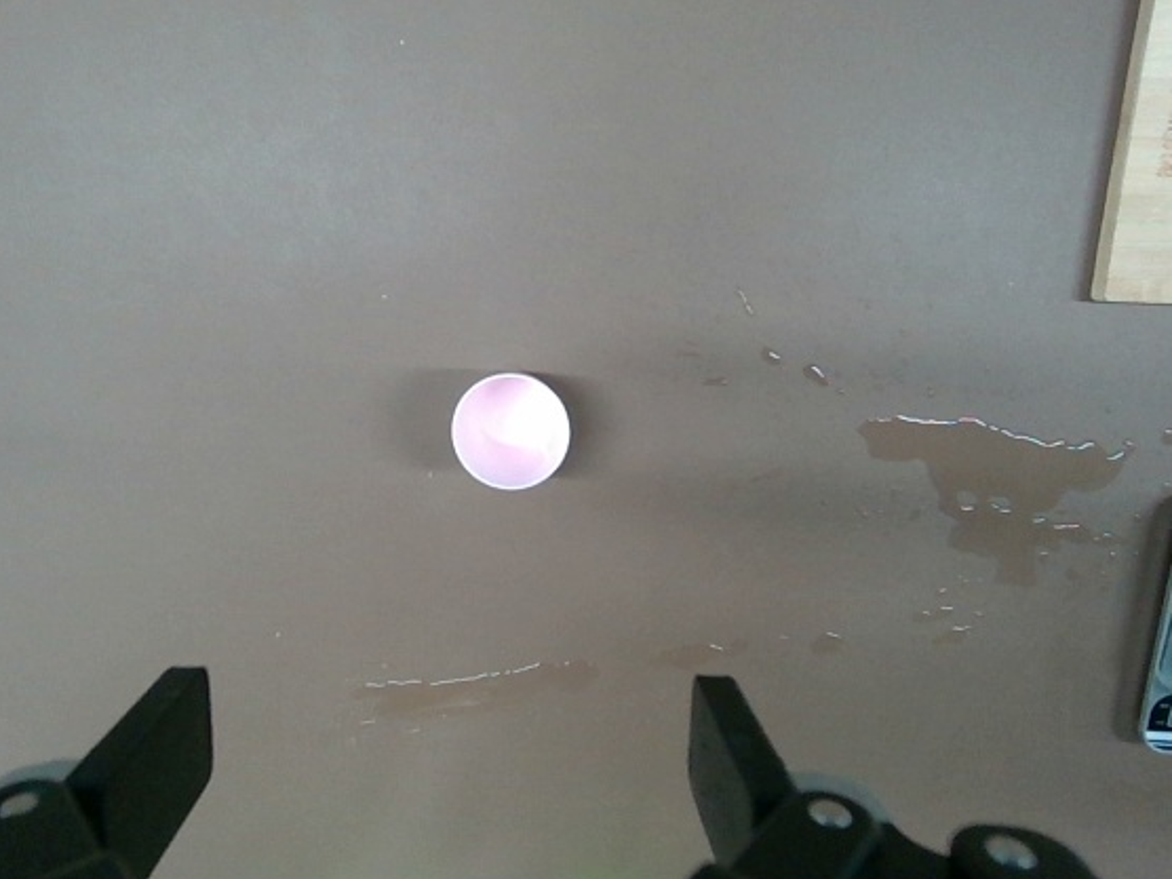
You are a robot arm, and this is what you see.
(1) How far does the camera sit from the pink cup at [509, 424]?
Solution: Depth: 594 mm.
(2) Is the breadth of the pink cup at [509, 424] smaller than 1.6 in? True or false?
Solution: False
